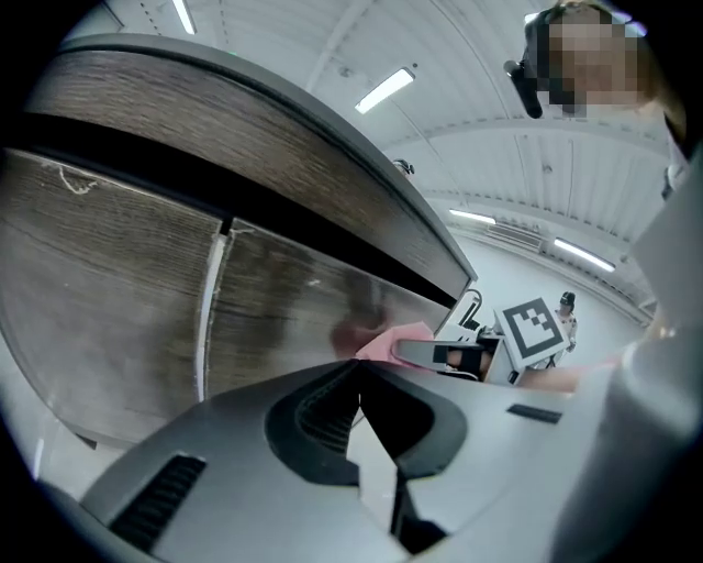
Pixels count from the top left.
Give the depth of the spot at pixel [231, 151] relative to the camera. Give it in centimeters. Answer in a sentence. It's about 6.7 centimeters away.
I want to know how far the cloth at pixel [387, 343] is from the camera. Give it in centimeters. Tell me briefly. Somewhere near 21.1 centimeters.
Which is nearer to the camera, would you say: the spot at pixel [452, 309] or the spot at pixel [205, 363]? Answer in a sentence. The spot at pixel [205, 363] is closest.
